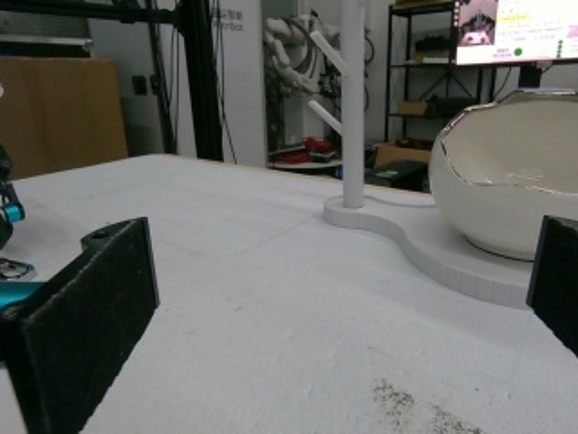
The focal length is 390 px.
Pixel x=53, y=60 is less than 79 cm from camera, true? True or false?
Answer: false
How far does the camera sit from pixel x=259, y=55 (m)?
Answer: It's roughly 2.609 m from the lens.
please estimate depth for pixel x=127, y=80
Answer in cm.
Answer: It's roughly 234.2 cm from the lens.
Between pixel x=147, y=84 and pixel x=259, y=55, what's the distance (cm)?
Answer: Estimated: 77.4 cm.
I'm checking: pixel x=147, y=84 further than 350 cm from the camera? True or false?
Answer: false
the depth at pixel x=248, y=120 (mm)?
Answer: I'd estimate 2668 mm.
